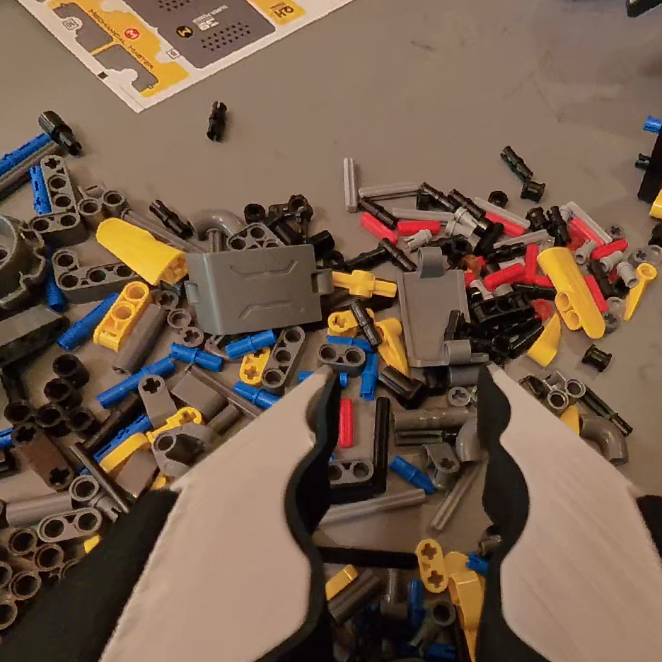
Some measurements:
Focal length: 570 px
Input: Compared with point 656,299, is point 328,436 closer to the camera? Answer yes or no.
Output: Yes
Input: what is distance between point 656,299 and point 94,552
No need to be exact. Spell it out.
Output: Twenty-one centimetres
Input: Find the distance between point 309,581 and the camera. No need to be exact. Spell it out.
Output: Seven centimetres
Input: Which one is closer to the lens, point 588,147 or point 94,552, in this image?
Output: Point 94,552
Input: Tell me how far into the scene point 552,288 sits, measured from the camera. No need to be exact. Spell it out.
Output: Twenty-one centimetres
Input: Give the depth of point 285,603 relative to the camera. No need to be exact. Spell it out.
Output: Seven centimetres
